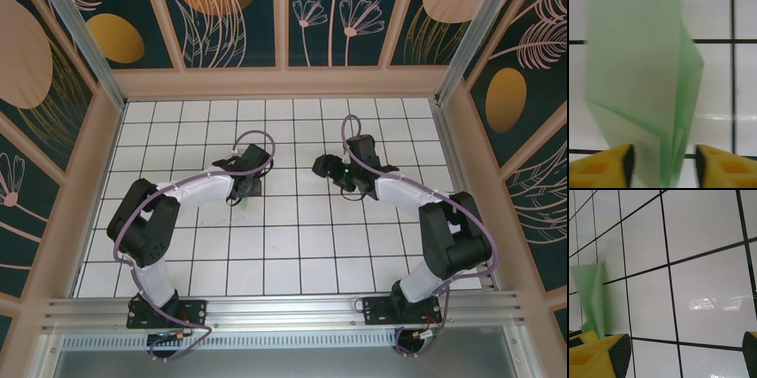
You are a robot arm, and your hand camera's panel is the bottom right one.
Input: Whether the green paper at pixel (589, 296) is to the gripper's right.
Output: No
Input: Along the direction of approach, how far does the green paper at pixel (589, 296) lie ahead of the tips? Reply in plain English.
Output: The forward offset of the green paper at pixel (589, 296) from the gripper's fingertips along the tool axis is 20.1 centimeters.
